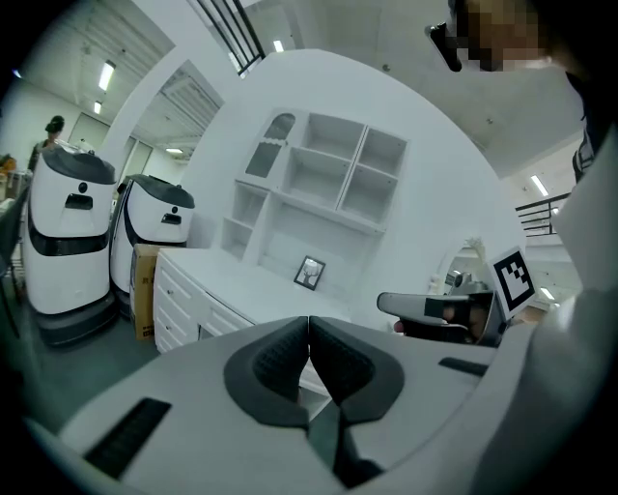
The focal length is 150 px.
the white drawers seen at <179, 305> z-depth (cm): 53
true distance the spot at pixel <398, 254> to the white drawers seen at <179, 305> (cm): 138
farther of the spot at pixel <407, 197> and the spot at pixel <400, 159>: spot at pixel <407, 197>
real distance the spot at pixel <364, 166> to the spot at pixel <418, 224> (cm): 64
